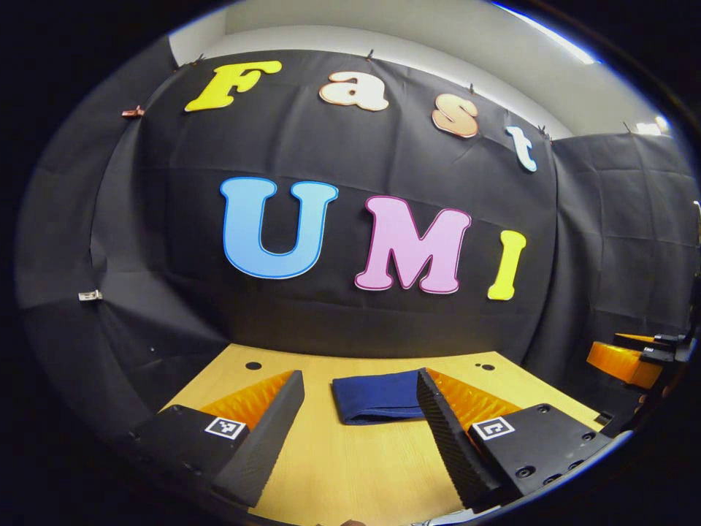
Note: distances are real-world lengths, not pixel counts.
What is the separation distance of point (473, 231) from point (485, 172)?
277mm

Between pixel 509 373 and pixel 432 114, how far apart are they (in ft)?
3.743

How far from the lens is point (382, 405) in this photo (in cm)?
48.4

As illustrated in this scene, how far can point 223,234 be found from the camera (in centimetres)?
63.4

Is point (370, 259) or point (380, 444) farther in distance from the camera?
point (370, 259)

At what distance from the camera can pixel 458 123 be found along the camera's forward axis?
671mm

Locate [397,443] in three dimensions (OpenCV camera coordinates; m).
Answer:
(0.099, 0.465, 0.370)

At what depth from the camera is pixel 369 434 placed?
1.337ft

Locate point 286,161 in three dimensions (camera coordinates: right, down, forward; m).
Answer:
(-0.198, -0.351, 0.636)

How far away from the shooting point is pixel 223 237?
2.085 feet

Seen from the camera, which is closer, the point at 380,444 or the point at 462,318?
the point at 380,444

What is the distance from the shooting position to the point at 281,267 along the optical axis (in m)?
0.663

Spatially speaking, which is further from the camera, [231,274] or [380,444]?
[231,274]

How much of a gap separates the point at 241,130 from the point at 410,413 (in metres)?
1.074

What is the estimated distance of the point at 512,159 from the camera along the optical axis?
0.715m

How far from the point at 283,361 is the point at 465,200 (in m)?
0.899

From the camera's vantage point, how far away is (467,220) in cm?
71.5

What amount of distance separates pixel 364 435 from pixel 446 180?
0.877 metres

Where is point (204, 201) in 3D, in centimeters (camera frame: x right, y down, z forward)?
(-46.2, -21.9, 61.3)

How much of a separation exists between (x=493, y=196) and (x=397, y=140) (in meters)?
0.422

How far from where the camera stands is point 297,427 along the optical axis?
0.413 m
